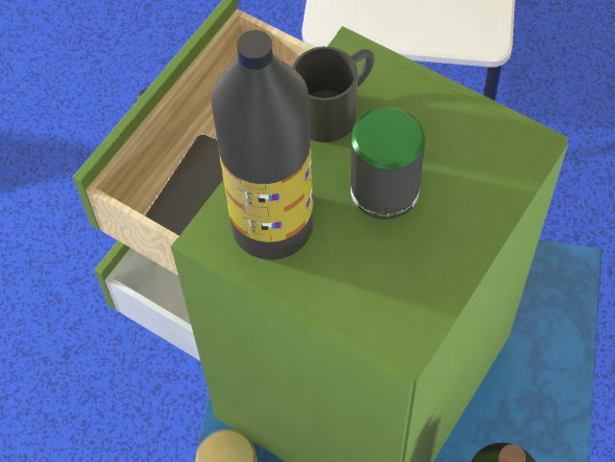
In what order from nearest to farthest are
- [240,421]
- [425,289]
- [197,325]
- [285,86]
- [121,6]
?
1. [285,86]
2. [425,289]
3. [197,325]
4. [240,421]
5. [121,6]

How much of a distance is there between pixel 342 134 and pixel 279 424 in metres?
0.44

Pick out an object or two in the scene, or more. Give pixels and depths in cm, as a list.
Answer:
- phone (188, 186): 145.3 cm
- can (386, 162): 119.5 cm

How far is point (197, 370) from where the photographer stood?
2.66 metres

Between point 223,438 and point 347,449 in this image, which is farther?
point 223,438

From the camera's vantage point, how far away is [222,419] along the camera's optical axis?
1725 millimetres

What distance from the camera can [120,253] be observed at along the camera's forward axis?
1596mm

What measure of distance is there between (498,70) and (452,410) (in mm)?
1105

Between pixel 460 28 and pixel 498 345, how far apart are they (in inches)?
39.30

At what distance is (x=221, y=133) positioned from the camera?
1090 mm

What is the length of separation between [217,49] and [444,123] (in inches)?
11.98

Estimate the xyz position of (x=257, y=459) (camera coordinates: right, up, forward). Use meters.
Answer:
(-0.071, -0.321, 1.698)

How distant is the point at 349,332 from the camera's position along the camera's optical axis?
1.23m

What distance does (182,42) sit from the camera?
121.94 inches

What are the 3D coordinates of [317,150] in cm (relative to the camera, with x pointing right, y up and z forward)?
(1.1, 8.9, 133.4)

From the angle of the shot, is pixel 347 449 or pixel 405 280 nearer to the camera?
pixel 405 280

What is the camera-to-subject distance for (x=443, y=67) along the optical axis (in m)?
3.04

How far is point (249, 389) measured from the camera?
1.53m
